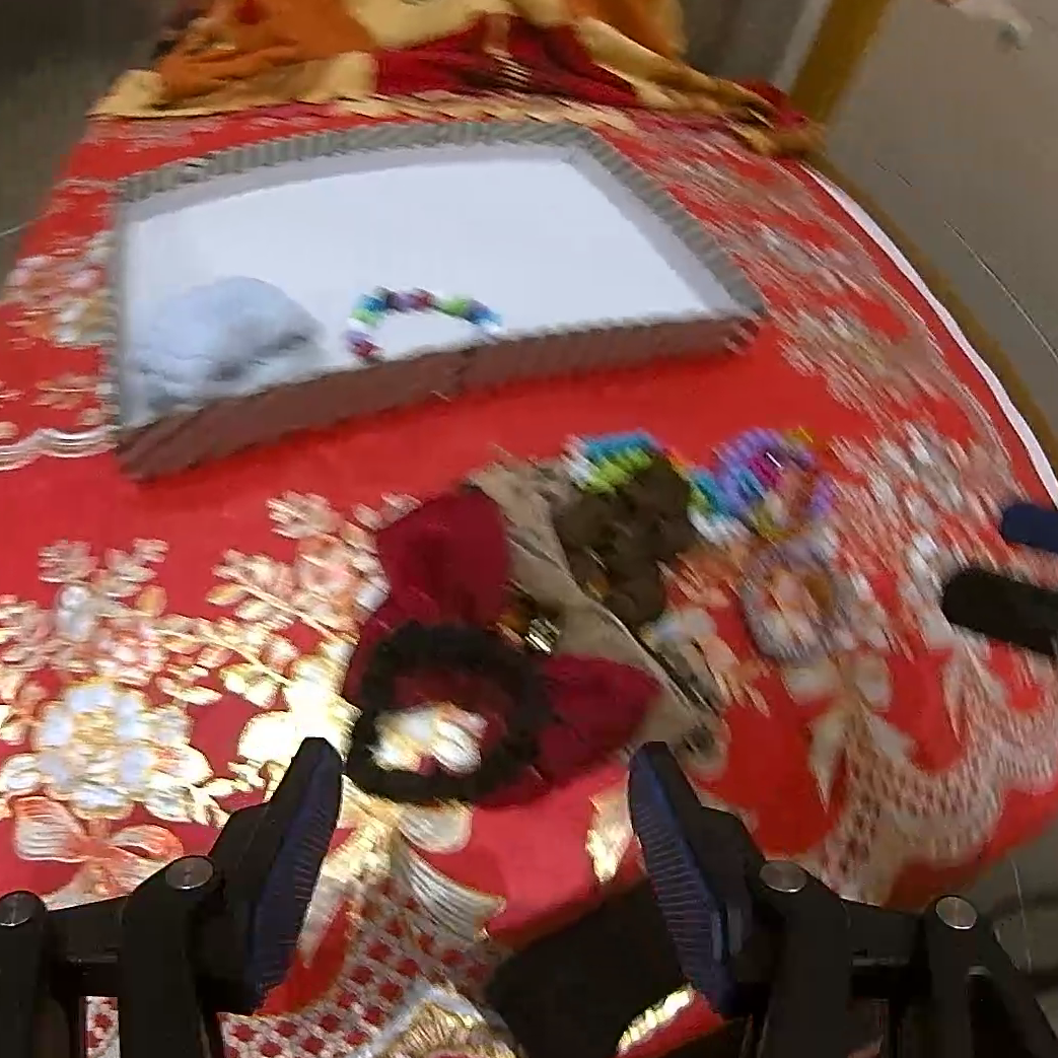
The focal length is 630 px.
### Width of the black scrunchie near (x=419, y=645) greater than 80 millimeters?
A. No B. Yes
A.

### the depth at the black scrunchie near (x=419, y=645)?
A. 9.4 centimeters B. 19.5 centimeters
B.

